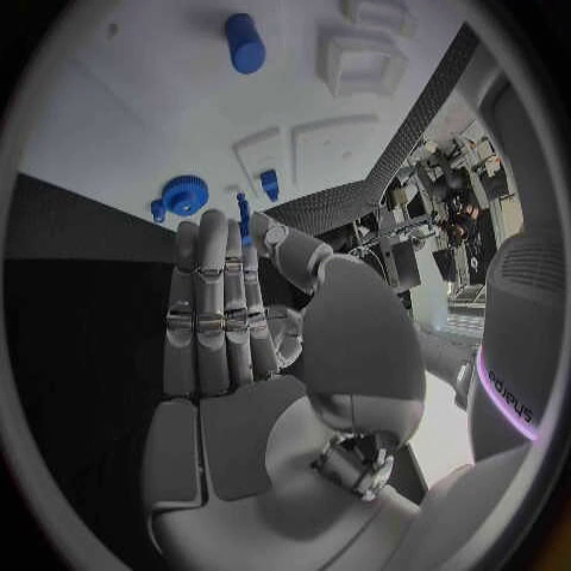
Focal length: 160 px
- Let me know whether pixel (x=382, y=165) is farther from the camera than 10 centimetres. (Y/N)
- Y
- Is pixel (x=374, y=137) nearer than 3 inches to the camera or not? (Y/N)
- N
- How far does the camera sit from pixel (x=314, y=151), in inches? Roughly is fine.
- 7 inches
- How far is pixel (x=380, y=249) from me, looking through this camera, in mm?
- 1099 millimetres
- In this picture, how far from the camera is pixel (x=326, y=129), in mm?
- 145 millimetres
